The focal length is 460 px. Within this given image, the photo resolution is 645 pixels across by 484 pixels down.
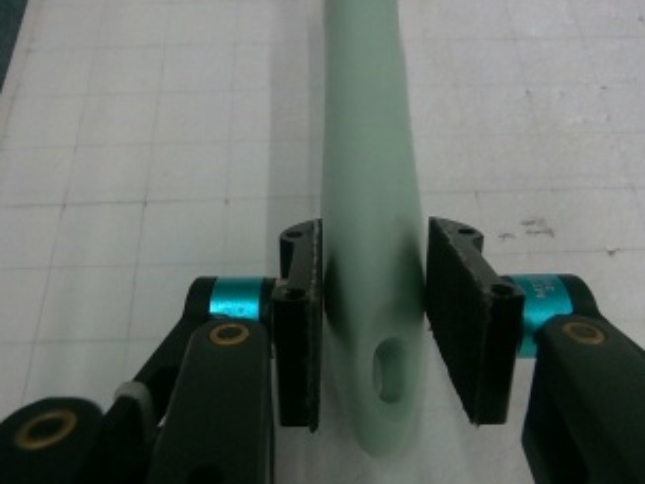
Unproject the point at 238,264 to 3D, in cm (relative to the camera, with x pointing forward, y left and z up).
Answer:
(12.6, 2.3, -0.6)

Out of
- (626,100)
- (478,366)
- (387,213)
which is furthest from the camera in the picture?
(626,100)

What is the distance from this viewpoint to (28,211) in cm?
13.2

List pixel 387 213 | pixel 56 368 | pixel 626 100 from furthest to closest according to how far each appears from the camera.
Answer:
pixel 626 100 > pixel 56 368 > pixel 387 213

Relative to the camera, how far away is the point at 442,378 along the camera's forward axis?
0.111 metres

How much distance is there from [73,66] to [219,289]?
122 millimetres

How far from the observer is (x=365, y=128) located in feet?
0.335

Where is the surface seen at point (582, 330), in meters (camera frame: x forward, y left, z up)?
(0.065, -0.037, -0.013)

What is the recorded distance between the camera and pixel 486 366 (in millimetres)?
70

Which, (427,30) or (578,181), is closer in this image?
(578,181)

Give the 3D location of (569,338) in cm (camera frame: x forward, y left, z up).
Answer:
(6.3, -3.4, -1.3)

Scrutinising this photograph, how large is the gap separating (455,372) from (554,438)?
0.84 inches

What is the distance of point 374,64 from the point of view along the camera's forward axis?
0.112 metres

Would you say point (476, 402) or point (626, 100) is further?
point (626, 100)

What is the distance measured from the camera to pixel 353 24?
123 mm

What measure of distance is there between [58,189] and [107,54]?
0.052 m

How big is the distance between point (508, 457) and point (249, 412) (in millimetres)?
83

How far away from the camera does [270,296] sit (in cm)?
7.2

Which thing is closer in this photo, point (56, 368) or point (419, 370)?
point (419, 370)

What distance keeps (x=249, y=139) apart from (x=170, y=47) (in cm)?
4.7

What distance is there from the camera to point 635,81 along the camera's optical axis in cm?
15.0

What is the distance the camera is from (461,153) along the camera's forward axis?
0.139m
